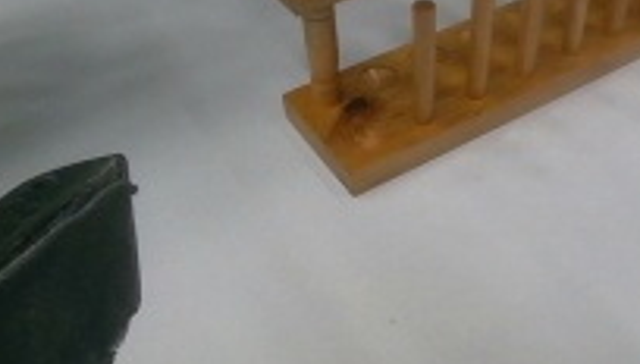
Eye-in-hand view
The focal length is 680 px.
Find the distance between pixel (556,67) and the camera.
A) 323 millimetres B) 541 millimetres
A) 323 millimetres
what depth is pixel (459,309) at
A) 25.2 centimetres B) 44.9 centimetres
A) 25.2 centimetres
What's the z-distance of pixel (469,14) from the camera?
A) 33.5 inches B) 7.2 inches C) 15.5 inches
C) 15.5 inches
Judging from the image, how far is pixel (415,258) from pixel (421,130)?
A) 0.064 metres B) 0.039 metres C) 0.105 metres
A) 0.064 metres
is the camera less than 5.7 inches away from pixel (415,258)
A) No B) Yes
A) No
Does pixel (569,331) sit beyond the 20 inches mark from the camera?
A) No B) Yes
A) No
